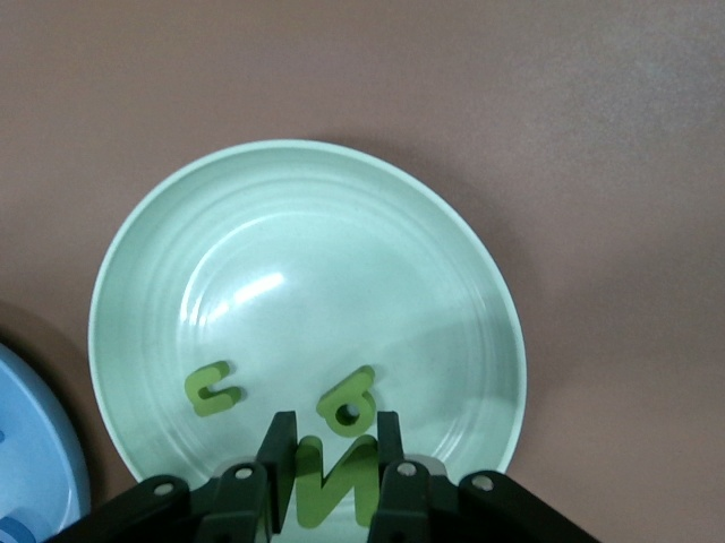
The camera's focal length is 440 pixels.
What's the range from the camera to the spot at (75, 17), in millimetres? 212 mm
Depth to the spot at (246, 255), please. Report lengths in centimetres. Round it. 21 cm
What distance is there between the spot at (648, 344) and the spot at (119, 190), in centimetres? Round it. 26 cm
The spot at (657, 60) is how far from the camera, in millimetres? 171 mm
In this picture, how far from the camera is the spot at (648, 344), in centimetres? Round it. 19 cm
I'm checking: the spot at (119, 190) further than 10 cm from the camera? yes
